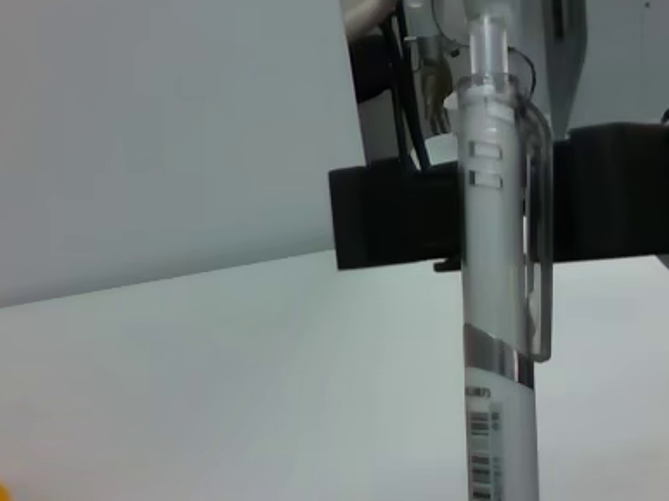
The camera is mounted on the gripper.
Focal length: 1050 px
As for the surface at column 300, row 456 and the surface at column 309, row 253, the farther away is the surface at column 309, row 253.
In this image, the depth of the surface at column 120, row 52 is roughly 67.2 cm.
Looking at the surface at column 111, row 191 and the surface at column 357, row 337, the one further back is the surface at column 111, row 191.
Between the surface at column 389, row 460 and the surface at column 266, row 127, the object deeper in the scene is the surface at column 266, row 127.
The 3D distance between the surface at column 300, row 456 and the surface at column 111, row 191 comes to 27.7 cm.
